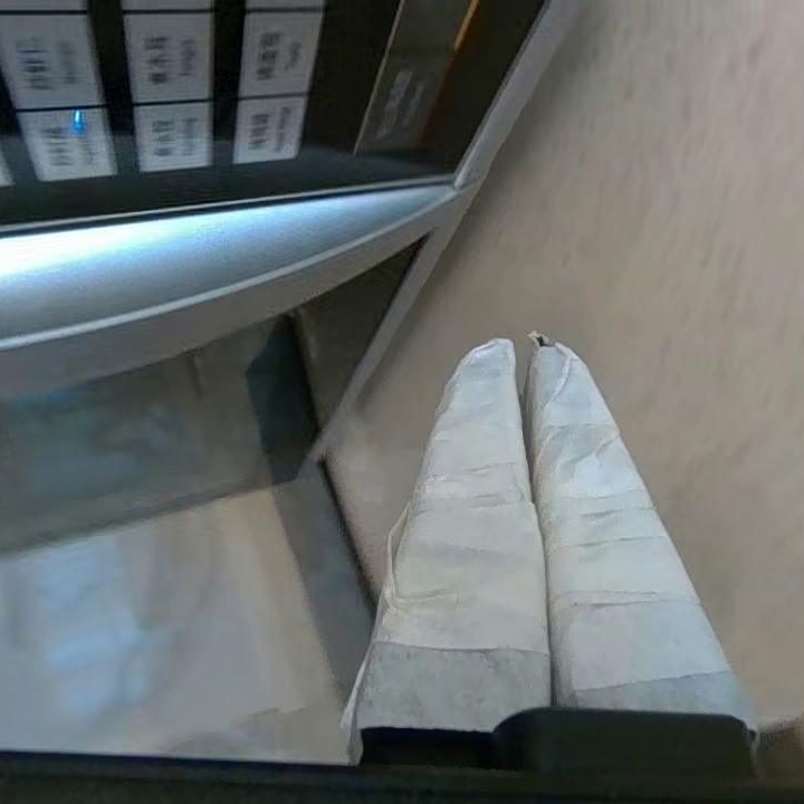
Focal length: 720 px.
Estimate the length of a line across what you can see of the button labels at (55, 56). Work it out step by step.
Physical span ~ 1.6 cm
Opposite edges: (0, 65), (94, 50)
Span in pixels = sqrt((94 - 0)**2 + (65 - 50)**2) = 95 px
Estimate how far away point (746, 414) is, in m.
0.188
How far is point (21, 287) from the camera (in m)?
0.161
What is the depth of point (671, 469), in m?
0.218
